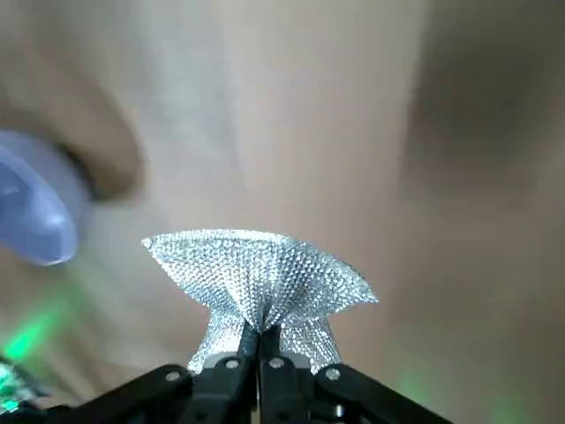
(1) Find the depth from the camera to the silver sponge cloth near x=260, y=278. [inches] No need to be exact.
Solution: 5
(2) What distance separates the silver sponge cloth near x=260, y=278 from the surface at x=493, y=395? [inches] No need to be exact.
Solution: 16
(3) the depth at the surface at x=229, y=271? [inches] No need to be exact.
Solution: 5
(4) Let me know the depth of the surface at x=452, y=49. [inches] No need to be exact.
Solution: 8
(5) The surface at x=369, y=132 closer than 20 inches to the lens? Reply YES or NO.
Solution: YES
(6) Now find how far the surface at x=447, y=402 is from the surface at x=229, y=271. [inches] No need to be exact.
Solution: 17
